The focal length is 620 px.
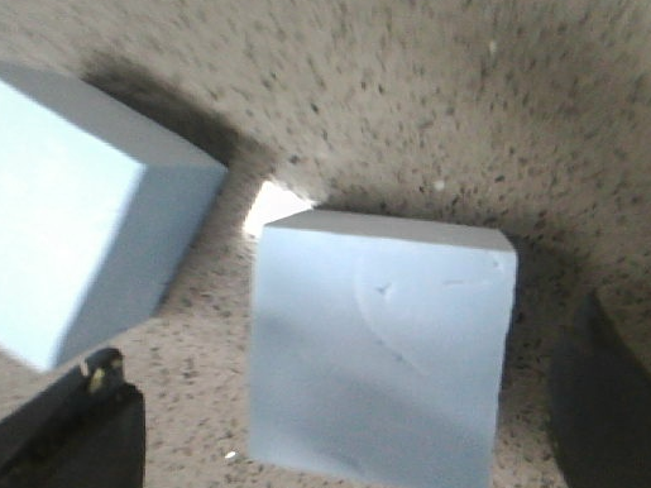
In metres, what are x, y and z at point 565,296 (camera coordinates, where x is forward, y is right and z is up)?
(0.191, 0.073, -0.016)

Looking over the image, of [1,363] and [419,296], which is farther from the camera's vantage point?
[1,363]

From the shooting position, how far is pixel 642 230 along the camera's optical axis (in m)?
0.185

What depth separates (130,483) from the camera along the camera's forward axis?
11.4cm

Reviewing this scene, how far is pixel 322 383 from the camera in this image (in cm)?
14.8

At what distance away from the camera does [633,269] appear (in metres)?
0.187

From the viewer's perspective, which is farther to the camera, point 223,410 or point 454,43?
point 223,410

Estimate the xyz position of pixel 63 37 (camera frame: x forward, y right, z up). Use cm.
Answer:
(20.9, -8.8, 7.0)

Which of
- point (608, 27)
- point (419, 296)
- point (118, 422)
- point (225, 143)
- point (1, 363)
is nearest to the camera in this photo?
point (118, 422)

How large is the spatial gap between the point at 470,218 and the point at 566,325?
0.043 meters

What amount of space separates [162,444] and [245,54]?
0.137 meters

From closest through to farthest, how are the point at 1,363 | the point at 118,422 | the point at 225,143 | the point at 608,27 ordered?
the point at 118,422 < the point at 608,27 < the point at 225,143 < the point at 1,363

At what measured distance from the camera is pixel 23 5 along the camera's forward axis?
0.688ft

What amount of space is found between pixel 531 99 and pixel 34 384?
196mm

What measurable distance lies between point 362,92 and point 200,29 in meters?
0.057

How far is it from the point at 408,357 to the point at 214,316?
90 mm

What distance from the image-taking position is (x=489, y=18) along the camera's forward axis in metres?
0.183

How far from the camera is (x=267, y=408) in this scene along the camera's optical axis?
0.151 metres

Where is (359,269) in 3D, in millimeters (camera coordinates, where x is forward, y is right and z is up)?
(142, 8, -6)

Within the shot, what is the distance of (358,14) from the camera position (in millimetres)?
190

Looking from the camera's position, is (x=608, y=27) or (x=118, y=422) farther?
(x=608, y=27)

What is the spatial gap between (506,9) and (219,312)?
132 mm

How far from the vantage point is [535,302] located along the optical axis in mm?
193
